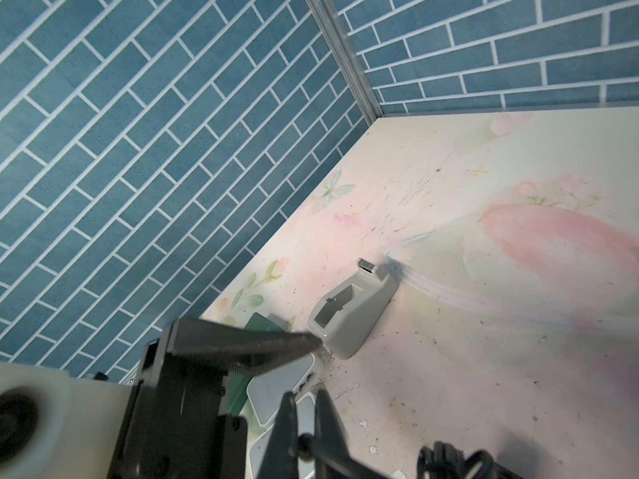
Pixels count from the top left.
### How far is the point at x=561, y=18 from where the picture was taken?
(1) 4.3 cm
(2) 35.9 cm
(3) 8.7 cm
(4) 17.7 cm
2

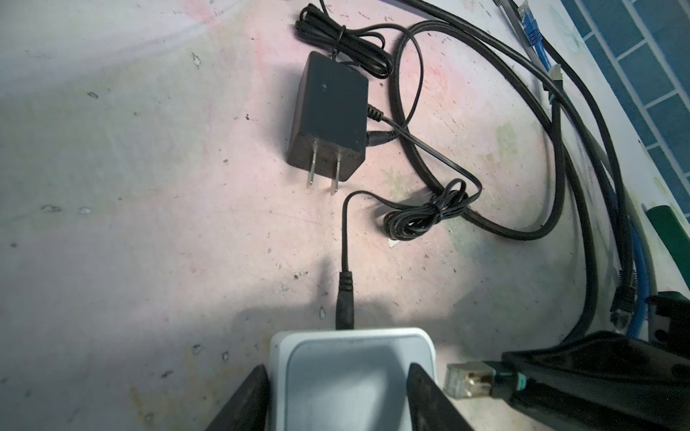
### How far is the point at x=165, y=137 from where the picture was taken?
(1) 3.1 cm
(2) 20.4 cm
(3) 10.9 cm
(4) 5.8 cm
3

